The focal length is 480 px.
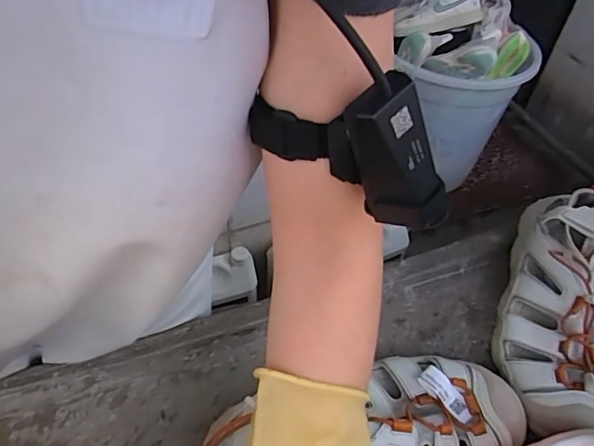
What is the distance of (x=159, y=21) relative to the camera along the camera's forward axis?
0.189 meters

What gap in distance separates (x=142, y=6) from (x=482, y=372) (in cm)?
42.9

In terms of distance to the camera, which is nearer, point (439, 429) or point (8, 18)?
point (8, 18)

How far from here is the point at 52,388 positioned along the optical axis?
1.565ft

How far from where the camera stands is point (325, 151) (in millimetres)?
247

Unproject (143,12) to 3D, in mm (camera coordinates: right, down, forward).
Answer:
(-60, -82, 183)

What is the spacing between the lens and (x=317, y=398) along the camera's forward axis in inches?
11.09

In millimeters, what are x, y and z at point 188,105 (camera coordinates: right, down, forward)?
(-52, -56, 224)

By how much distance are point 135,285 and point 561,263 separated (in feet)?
1.390

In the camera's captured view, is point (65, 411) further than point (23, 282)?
Yes

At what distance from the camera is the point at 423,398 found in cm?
44.7

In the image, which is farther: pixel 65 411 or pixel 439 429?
pixel 65 411

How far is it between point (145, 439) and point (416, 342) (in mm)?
299

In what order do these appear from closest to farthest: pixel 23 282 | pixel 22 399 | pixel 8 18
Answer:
pixel 8 18 < pixel 23 282 < pixel 22 399

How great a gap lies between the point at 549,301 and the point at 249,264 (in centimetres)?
78.8

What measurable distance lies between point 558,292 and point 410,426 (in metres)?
0.217

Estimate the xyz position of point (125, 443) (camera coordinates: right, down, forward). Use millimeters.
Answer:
(-165, 212, 460)

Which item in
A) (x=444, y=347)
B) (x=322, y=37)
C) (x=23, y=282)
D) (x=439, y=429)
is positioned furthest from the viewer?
(x=444, y=347)

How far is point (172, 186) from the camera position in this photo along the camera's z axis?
25.6cm

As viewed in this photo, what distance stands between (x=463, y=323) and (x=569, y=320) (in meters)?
0.107

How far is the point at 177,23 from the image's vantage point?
0.193 meters

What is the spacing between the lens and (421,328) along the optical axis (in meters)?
0.549

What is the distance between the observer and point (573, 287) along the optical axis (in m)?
0.491
